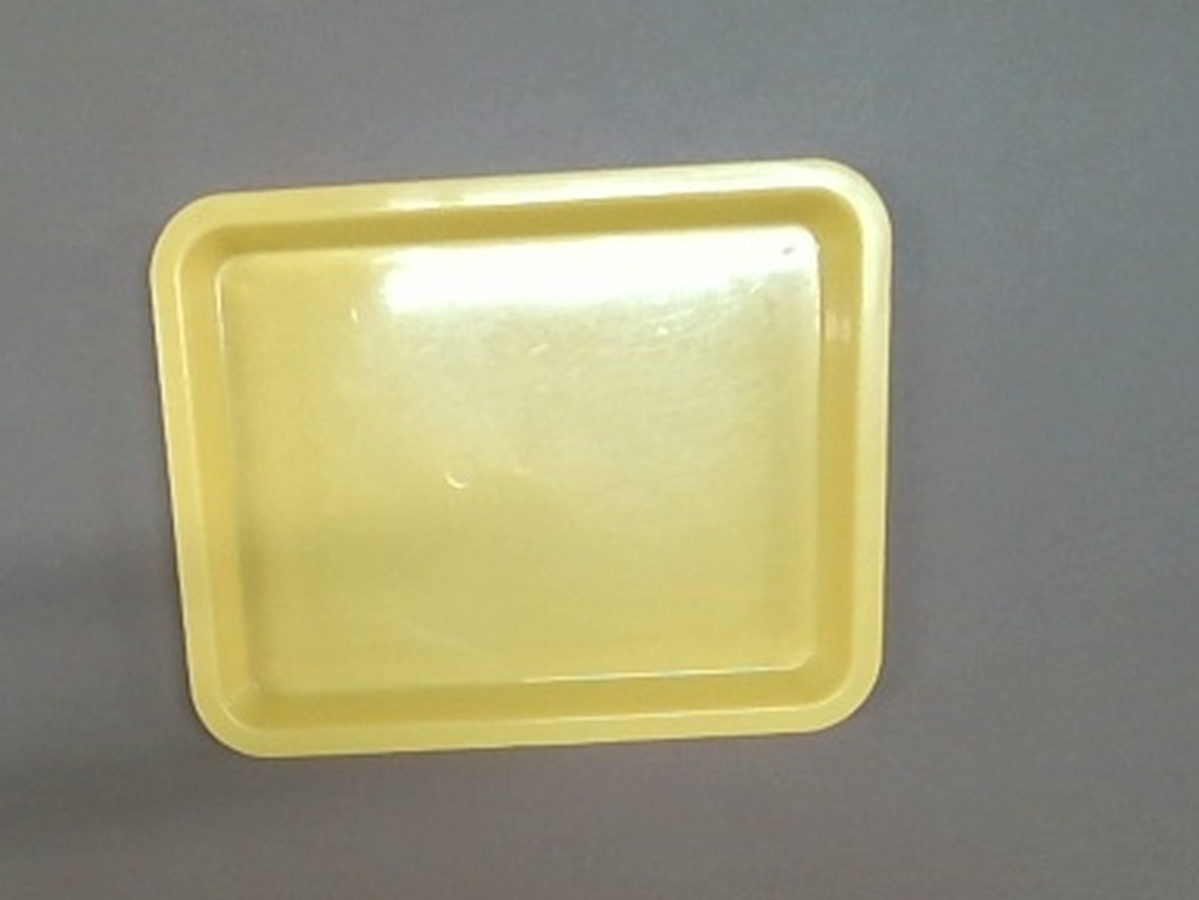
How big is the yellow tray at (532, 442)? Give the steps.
True size ≈ 33.0 cm
Edges: (172, 478), (882, 442)
Size in pixels = sqrt((882 - 172)^2 + (478 - 442)^2) = 711 px
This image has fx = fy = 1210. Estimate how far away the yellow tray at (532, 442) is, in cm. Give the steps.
Distance = focal length * true size / size in pixels = 1210 * 33.0 / 711 = 56.2 cm
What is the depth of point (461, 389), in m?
0.576
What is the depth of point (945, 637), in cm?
59.3
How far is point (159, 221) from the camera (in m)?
0.562
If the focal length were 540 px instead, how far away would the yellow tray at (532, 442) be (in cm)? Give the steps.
Distance = focal length * true size / size in pixels = 540 * 33.0 / 711 = 25.1 cm
